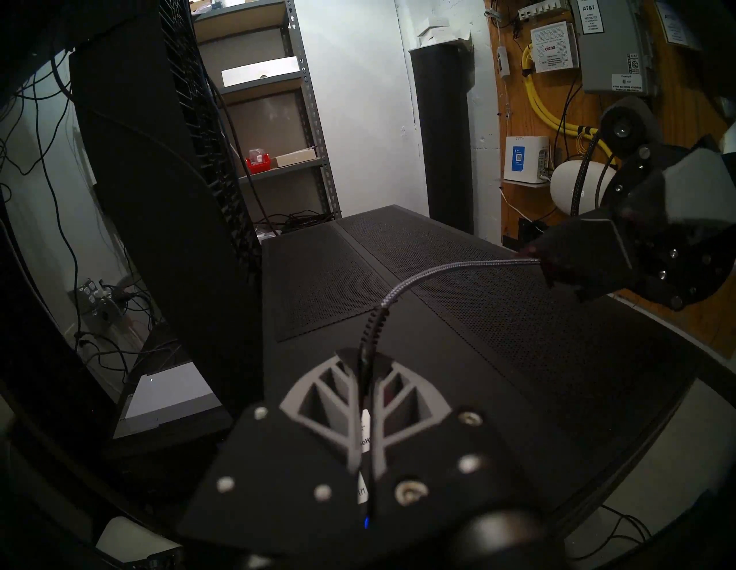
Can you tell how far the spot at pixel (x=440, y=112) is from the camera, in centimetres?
about 143 centimetres

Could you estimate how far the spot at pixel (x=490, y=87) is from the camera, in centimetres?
about 126 centimetres

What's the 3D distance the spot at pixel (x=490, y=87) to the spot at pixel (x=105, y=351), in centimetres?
about 208 centimetres

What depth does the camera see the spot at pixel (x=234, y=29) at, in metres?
about 1.10 metres

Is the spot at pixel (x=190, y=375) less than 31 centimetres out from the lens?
no

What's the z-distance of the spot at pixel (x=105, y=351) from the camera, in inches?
about 36 inches

